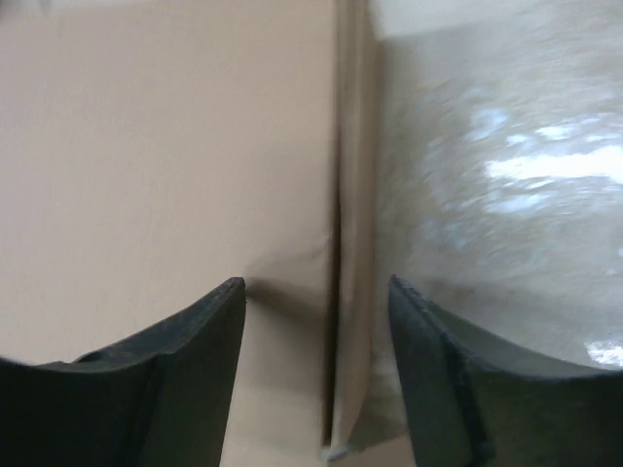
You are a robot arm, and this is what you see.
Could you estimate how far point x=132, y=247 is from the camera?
approximately 7.1 inches
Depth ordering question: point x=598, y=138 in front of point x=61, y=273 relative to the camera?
yes
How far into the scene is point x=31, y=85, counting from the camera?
approximately 7.9 inches
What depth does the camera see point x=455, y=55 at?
approximately 6.8 inches
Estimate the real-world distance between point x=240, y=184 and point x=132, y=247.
approximately 2.6 inches
